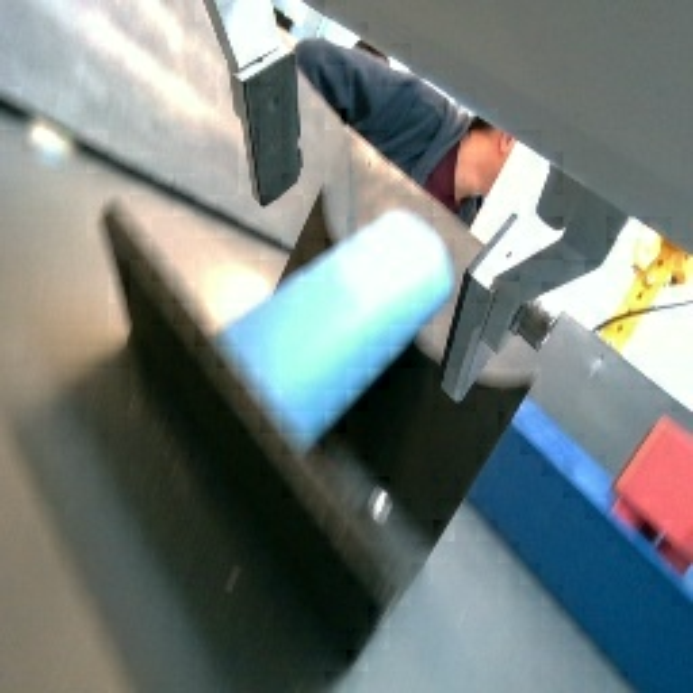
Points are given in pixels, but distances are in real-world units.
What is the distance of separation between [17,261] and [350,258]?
0.122 meters

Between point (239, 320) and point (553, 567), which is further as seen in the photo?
point (553, 567)

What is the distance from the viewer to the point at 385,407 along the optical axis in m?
0.191

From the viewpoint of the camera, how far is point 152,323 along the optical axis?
133 mm

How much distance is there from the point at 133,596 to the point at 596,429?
0.567 metres

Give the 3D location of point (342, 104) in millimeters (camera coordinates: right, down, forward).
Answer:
(8, -394, 913)

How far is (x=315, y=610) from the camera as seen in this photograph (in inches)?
4.75

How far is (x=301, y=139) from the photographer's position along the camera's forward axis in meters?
0.557

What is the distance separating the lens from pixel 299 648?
0.361 ft

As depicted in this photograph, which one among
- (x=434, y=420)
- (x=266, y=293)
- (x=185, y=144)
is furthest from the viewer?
(x=185, y=144)

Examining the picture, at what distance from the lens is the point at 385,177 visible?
679mm

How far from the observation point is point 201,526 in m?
0.119

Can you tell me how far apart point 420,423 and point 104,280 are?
14.6 cm

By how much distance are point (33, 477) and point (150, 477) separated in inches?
1.14

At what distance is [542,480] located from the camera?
0.252m

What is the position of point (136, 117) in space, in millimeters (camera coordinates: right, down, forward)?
(-154, -131, 319)

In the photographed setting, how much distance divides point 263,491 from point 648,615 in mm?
229

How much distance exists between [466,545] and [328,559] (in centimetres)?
15.1

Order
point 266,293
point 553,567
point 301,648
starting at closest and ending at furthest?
point 301,648
point 553,567
point 266,293

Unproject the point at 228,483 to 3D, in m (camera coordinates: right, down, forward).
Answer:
(-0.035, 0.032, 0.133)

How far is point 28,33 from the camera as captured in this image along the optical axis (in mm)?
255

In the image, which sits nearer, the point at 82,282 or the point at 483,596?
the point at 82,282
